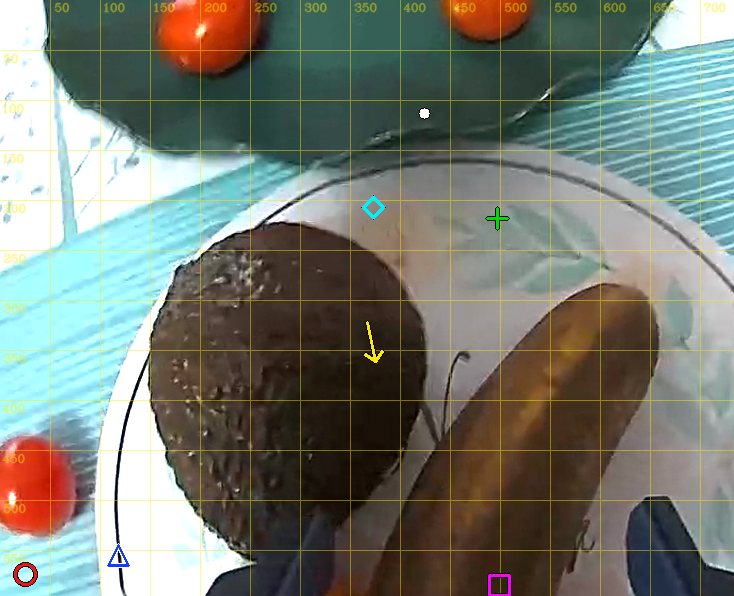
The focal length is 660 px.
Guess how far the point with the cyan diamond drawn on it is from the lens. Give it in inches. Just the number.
7.5
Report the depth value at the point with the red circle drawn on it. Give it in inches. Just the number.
6.5
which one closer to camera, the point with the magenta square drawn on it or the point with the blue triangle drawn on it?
point with the magenta square drawn on it
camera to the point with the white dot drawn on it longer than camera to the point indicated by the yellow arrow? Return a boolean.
True
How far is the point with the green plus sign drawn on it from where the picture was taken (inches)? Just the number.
7.3
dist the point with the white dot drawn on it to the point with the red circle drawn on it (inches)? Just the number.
7.0
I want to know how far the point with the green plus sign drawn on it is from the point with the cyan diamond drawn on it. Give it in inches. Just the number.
1.4
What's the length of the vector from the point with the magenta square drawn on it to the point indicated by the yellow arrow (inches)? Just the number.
2.0
